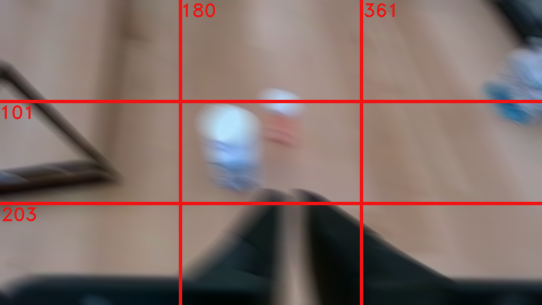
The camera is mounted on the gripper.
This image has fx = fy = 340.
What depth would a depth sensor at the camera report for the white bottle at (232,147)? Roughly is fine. approximately 0.29 metres
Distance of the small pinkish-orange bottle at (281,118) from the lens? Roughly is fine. approximately 0.33 metres
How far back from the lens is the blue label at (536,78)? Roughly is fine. approximately 0.33 metres
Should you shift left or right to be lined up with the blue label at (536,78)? right
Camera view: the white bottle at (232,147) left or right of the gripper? left
